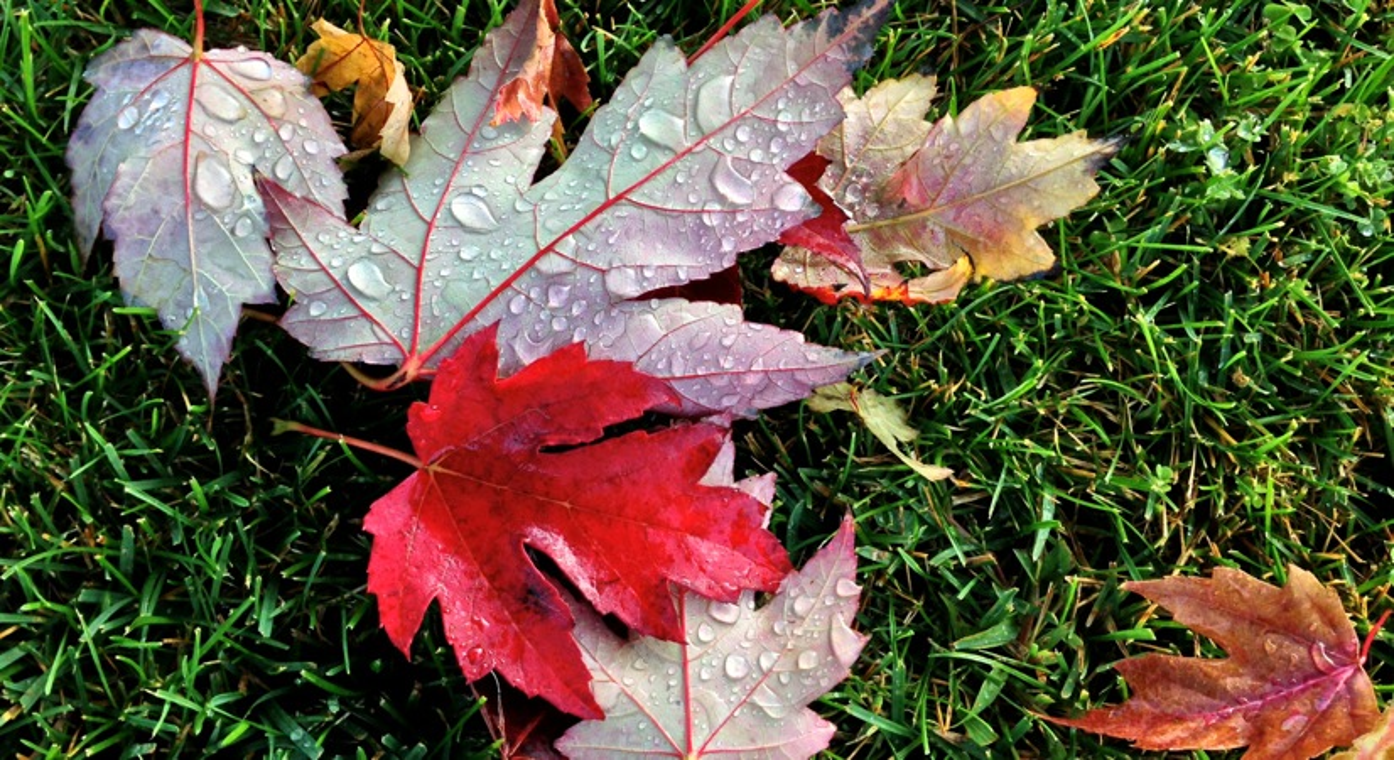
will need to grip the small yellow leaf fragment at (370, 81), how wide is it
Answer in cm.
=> 1.7 centimeters
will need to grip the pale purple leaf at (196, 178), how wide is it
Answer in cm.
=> 4.8 centimeters
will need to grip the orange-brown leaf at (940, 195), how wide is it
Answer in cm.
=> 4.2 centimeters
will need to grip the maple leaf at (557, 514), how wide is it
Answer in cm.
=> 6.7 centimeters
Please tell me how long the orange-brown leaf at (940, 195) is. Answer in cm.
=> 6.8 centimeters
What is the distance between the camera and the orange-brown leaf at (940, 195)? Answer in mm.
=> 322 millimeters
